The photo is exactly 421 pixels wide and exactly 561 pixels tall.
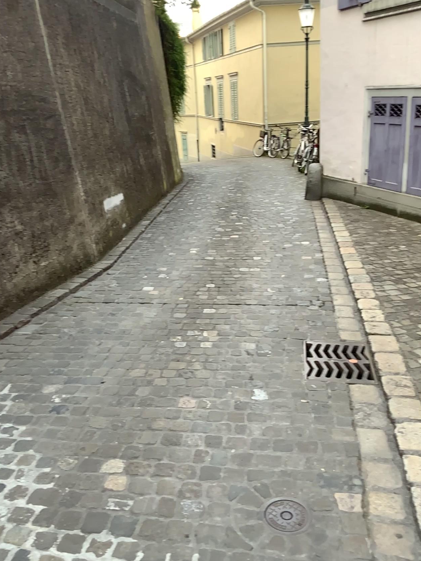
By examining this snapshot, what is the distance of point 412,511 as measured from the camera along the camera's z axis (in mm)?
1941

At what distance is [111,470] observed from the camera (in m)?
2.23

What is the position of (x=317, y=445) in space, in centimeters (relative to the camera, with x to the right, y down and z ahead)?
(47, 73, 237)

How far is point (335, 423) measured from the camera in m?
2.53

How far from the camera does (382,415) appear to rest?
2560 millimetres

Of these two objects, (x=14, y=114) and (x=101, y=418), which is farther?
(x=14, y=114)

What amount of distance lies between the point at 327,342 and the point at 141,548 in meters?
1.89

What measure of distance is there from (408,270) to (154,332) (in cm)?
240

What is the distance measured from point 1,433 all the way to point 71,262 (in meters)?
2.51

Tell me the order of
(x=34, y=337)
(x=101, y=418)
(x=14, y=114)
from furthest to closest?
(x=14, y=114), (x=34, y=337), (x=101, y=418)

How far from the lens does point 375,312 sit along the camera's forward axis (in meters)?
3.74

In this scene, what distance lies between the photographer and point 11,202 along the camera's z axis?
13.3 ft

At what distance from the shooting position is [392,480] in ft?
6.98

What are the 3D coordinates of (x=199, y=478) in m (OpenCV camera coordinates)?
(-0.04, 0.81, 2.18)

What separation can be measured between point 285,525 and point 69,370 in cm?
166

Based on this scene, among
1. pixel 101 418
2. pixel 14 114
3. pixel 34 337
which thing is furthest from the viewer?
pixel 14 114

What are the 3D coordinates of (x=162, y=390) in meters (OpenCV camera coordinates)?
(-0.26, 0.59, 2.87)

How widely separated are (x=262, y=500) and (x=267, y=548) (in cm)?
23

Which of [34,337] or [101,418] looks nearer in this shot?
[101,418]

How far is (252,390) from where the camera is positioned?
2.85 m

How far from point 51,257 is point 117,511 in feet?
9.62

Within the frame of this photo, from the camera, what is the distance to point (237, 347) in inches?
132
